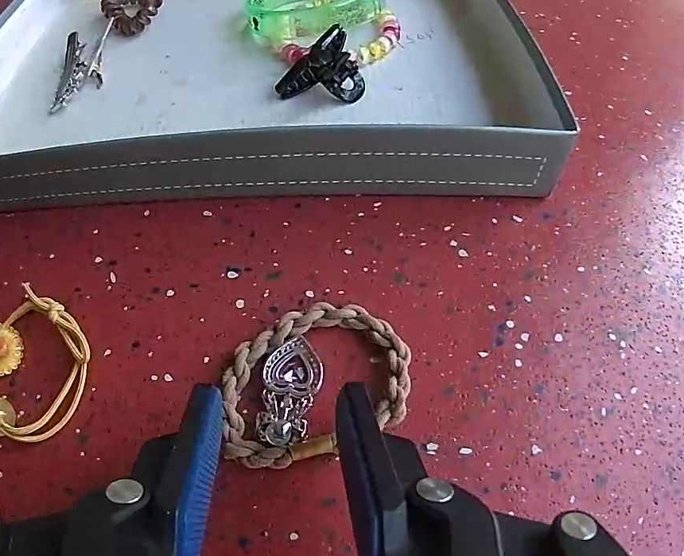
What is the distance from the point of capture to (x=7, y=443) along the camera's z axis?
13.1cm

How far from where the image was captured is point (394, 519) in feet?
0.24

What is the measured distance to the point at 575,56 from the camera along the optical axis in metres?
0.24

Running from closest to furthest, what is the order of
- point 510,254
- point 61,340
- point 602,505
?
1. point 602,505
2. point 61,340
3. point 510,254

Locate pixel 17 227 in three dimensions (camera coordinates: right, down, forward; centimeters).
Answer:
(-13.9, -2.2, 17.7)

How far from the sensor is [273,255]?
17.1 cm

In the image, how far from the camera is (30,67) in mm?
237

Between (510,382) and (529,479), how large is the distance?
0.105ft

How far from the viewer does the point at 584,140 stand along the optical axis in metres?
0.21

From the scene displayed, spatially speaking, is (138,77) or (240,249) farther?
(138,77)

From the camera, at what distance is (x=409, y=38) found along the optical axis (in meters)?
0.23

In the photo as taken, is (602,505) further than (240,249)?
No

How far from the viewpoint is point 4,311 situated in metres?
0.16

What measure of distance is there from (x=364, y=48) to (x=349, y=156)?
0.09 meters

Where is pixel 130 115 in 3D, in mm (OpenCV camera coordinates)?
(-97, -77, 205)

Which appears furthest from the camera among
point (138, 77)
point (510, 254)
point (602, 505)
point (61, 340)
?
point (138, 77)

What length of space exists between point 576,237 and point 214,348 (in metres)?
0.14

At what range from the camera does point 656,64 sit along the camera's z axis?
25.0 centimetres

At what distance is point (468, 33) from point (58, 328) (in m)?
0.25

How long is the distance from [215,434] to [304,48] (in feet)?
0.60

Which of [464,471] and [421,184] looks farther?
[421,184]

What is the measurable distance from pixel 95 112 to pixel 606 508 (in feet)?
0.88

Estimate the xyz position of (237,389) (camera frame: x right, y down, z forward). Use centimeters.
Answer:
(-3.1, 3.3, 14.1)
